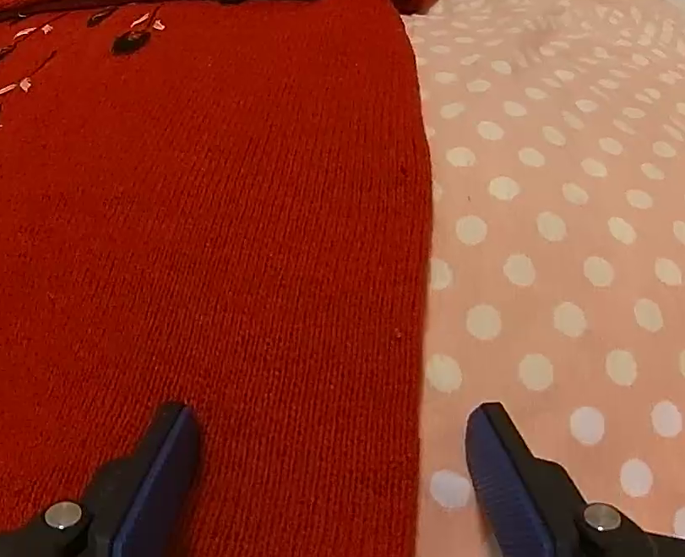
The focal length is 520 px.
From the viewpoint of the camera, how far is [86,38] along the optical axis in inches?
9.51

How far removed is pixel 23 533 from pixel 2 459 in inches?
1.91

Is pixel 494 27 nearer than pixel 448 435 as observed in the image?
No

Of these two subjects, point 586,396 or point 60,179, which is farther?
point 60,179

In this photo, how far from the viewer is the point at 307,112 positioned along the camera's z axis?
0.18 m

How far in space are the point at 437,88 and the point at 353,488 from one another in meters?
0.16

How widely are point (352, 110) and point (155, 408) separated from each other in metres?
0.12

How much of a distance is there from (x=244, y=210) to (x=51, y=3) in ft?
0.91

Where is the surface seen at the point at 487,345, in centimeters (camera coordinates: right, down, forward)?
(3.8, 1.7, 13.1)

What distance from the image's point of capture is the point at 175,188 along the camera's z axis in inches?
6.19

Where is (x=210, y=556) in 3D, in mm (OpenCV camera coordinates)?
(-27, 58, 95)

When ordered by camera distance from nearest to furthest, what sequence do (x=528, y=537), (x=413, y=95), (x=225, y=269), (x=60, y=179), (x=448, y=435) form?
1. (x=528, y=537)
2. (x=448, y=435)
3. (x=225, y=269)
4. (x=60, y=179)
5. (x=413, y=95)

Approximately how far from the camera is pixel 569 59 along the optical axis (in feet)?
0.76

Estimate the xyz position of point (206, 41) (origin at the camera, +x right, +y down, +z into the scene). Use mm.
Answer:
(-65, -114, 226)

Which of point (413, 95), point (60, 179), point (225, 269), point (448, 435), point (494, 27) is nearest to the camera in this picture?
point (448, 435)

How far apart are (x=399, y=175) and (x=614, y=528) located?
0.385ft

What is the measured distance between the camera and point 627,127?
18.8 cm

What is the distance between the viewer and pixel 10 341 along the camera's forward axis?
12.2 cm

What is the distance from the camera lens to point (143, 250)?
0.466ft

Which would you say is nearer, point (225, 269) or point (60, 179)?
point (225, 269)

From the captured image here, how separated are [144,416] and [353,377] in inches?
2.00

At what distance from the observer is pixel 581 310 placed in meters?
0.14

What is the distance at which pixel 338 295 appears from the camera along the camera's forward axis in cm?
13.4
